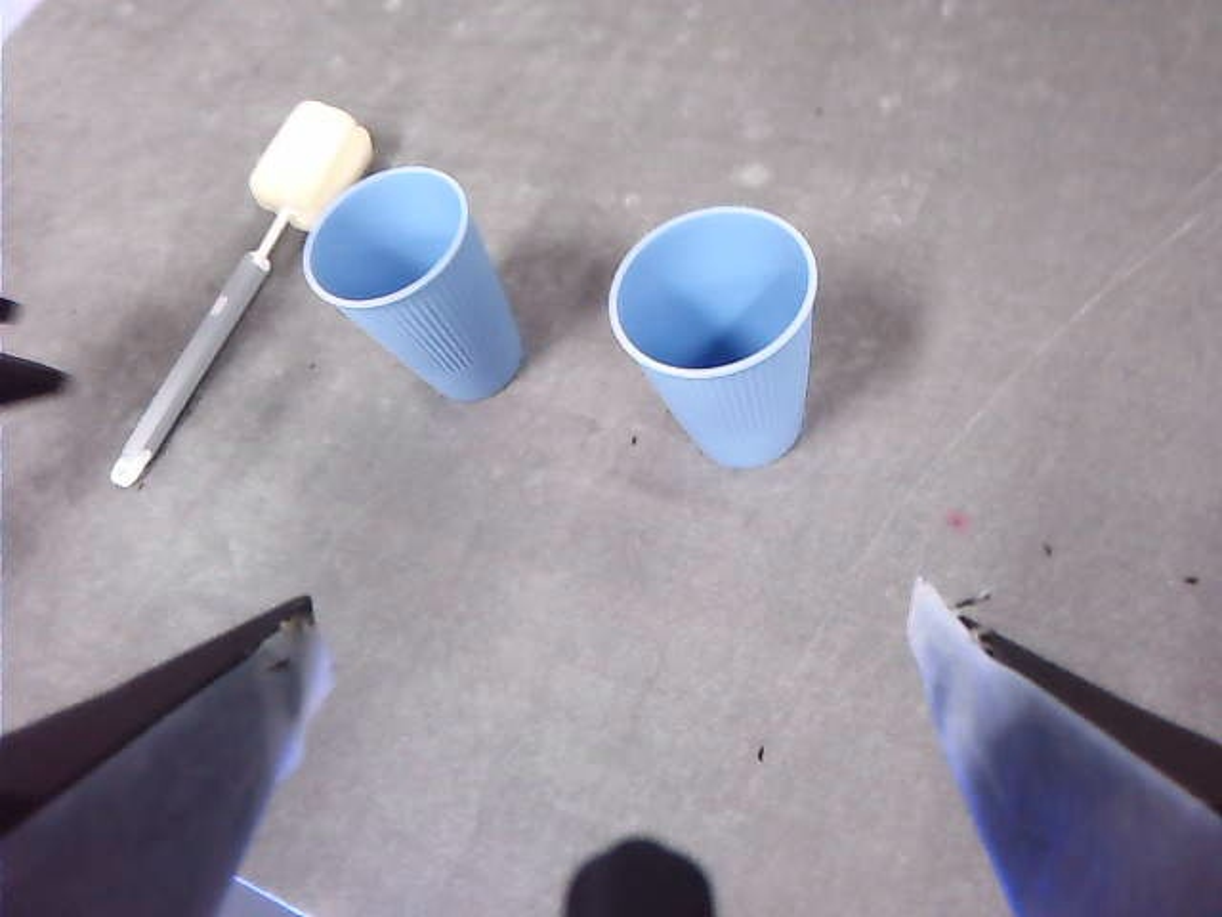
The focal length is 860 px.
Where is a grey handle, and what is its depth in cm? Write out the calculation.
Pixel: (159, 419)
Edge pixels: (117, 484), (260, 256)
Size in the image = √((260 - 117)² + (484 - 256)²) = 269 px
True size ≈ 16.7 cm
Depth = focal length · true size / size in the image = 860 · 16.7 / 269 = 53.4 cm
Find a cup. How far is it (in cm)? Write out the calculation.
Pixel: (396, 256)
Edge pixels: (337, 199), (522, 346)
Size in the image = √((522 - 337)² + (346 - 199)²) = 236 px
True size ≈ 11.8 cm
Depth = focal length · true size / size in the image = 860 · 11.8 / 236 = 43.0 cm
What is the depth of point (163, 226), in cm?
62.2
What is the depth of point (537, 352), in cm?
48.5
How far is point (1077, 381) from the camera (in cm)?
39.5
